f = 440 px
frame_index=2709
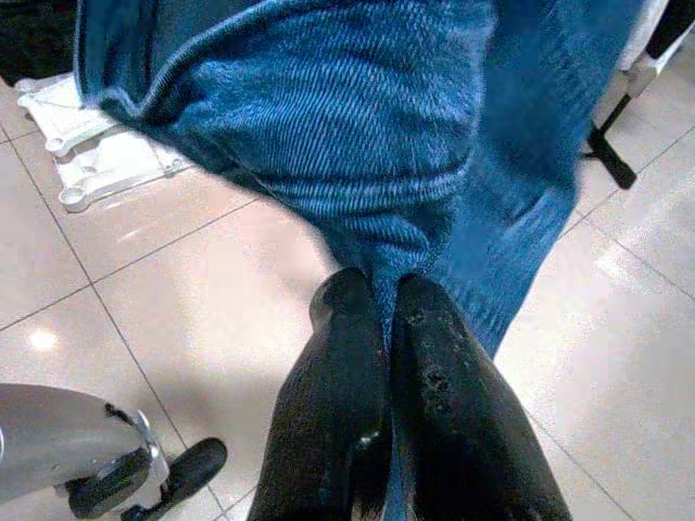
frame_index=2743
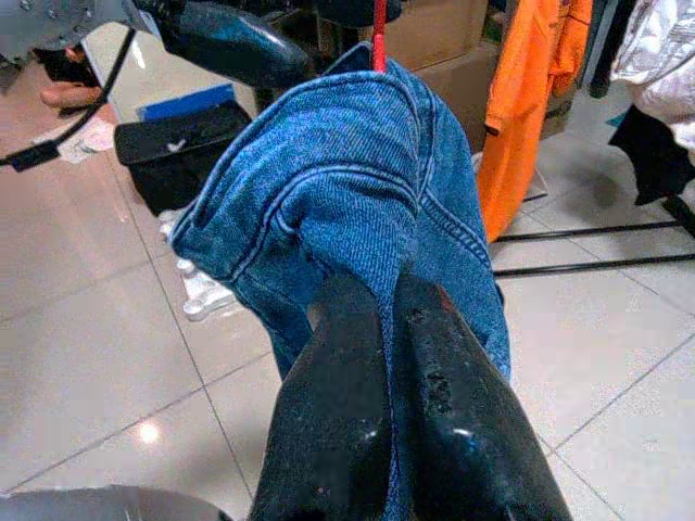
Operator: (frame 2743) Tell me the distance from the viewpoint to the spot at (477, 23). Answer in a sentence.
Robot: It's roughly 1386 mm from the lens.
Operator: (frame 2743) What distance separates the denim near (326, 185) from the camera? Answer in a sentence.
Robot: It's roughly 104 mm from the lens.
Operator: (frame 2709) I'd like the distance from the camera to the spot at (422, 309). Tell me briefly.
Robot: Roughly 76 mm.
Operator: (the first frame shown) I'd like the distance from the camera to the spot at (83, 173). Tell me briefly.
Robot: Maybe 1120 mm.
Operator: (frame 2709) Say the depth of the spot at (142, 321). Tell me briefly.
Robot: Around 933 mm.
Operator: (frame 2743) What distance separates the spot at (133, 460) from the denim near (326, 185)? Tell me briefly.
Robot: Roughly 1083 mm in a straight line.
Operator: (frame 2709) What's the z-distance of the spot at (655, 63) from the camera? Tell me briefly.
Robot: 872 mm or so.
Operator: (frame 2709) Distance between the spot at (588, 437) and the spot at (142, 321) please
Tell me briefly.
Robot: Approximately 922 mm.
